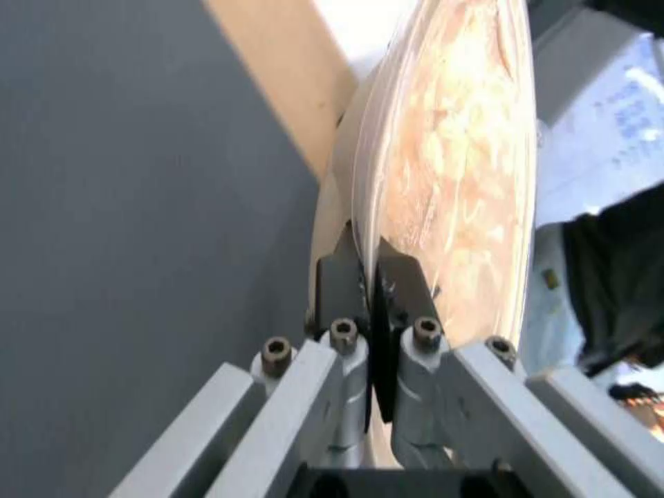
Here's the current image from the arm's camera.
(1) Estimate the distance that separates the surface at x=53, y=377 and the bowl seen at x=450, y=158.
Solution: 7.7 inches
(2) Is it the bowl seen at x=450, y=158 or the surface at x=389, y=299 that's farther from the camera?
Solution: The bowl seen at x=450, y=158
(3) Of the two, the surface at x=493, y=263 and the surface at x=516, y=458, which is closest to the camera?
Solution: The surface at x=516, y=458
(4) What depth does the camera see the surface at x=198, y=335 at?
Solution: 7.5 inches
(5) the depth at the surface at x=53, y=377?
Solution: 5.3 inches
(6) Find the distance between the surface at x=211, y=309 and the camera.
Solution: 8.0 inches
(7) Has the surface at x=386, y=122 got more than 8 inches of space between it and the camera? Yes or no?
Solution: No
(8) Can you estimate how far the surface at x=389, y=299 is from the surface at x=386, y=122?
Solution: 1.9 inches
